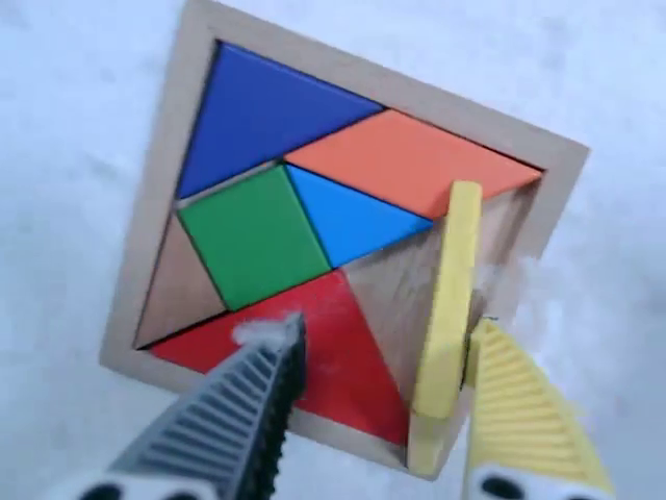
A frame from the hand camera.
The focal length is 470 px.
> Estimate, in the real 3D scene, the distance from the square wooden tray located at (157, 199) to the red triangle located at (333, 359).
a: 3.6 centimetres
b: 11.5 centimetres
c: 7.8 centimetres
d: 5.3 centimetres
c
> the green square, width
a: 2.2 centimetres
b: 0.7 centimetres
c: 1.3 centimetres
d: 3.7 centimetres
d
